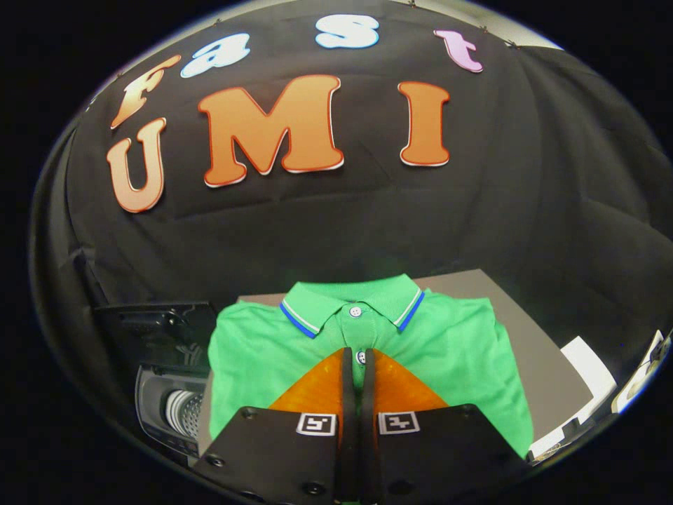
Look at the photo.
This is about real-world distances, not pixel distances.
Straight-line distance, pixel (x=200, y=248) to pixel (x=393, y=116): 715 millimetres.
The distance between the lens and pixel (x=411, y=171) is 600 millimetres.
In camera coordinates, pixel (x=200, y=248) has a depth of 628 millimetres.
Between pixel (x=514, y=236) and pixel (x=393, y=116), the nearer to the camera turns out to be pixel (x=393, y=116).
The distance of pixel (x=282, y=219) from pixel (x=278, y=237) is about 61 millimetres.
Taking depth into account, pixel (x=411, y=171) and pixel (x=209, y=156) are 571 millimetres apart.
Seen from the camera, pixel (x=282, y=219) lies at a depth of 626 millimetres.
